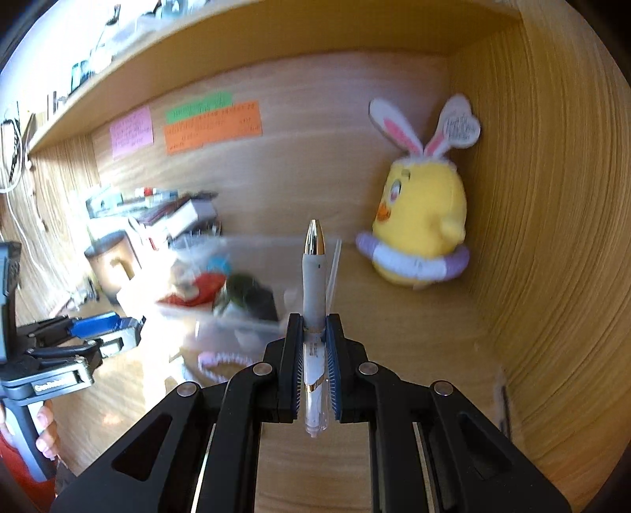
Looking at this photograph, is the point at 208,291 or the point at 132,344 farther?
the point at 208,291

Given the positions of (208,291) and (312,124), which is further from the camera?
(312,124)

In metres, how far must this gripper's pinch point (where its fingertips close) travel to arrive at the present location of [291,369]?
0.05

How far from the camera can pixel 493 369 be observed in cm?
19.2

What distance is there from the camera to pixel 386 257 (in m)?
0.27

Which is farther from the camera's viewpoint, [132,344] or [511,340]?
[511,340]

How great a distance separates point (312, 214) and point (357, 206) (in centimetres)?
8.2

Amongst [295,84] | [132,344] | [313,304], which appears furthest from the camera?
[295,84]

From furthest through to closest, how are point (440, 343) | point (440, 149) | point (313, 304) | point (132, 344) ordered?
1. point (440, 149)
2. point (440, 343)
3. point (132, 344)
4. point (313, 304)

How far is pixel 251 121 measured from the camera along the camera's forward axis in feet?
1.17

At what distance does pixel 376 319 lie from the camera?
0.942 feet

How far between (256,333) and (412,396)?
16.3cm

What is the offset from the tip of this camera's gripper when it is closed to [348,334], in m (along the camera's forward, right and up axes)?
(0.143, 0.043, -0.047)

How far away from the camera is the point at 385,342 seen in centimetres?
25.5

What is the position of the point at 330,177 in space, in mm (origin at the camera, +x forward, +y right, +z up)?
(395, 33, 143)

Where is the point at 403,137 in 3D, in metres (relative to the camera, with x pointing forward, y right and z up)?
(0.304, 0.134, 0.182)

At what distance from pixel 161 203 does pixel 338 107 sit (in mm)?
347

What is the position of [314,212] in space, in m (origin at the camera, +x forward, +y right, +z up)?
(0.432, 0.005, 0.090)

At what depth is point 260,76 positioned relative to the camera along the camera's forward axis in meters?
0.31

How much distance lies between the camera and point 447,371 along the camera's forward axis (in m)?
0.21

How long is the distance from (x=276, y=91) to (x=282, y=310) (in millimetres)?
341

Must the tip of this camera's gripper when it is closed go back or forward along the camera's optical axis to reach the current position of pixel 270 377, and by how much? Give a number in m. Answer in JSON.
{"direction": "back", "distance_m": 0.058}

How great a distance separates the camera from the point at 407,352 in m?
0.24

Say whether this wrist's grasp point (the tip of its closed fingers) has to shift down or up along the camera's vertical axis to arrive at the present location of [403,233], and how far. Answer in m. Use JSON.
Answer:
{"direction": "up", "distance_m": 0.070}

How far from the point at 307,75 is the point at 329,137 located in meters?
0.12

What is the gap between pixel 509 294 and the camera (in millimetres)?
197

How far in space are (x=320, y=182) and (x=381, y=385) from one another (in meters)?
0.38
